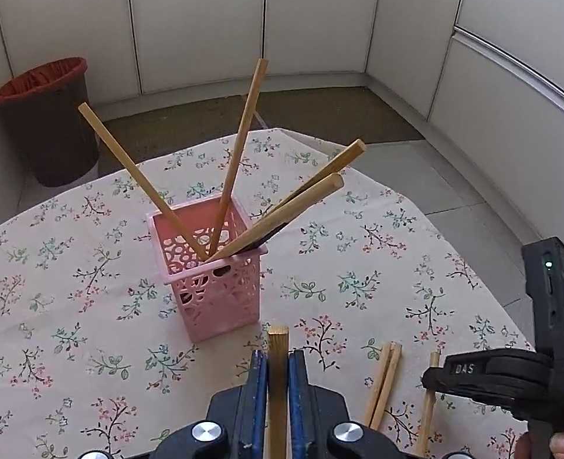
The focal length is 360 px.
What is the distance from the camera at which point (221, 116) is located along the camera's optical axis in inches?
43.82

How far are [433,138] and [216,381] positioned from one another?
41.00 inches

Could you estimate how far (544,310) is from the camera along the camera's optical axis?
0.158 metres

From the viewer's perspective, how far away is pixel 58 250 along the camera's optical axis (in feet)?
1.227

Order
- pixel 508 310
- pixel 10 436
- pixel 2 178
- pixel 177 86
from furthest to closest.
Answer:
1. pixel 177 86
2. pixel 2 178
3. pixel 508 310
4. pixel 10 436

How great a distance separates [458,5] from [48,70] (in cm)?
113.7

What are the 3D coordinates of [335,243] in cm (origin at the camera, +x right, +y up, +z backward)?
(6.0, -1.6, -40.5)

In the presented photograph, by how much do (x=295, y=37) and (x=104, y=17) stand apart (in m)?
0.615

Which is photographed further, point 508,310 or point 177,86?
point 177,86

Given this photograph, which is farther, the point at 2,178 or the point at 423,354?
the point at 2,178

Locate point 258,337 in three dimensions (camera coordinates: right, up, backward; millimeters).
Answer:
(-21, -98, -319)

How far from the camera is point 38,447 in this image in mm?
220

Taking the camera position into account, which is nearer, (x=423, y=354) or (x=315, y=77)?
(x=423, y=354)

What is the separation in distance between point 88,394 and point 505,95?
0.975 meters

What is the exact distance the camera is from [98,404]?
0.259m

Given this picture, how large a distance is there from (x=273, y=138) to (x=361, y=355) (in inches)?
13.31

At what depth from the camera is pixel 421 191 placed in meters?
0.916

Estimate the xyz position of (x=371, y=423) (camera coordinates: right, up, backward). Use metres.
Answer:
(0.075, -0.158, -0.261)

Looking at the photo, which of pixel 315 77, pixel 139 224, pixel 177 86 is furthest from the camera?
pixel 315 77

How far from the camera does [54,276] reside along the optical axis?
0.349 metres

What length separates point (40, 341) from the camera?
295 millimetres

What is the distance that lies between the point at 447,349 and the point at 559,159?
606mm

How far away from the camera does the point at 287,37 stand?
109.4 centimetres
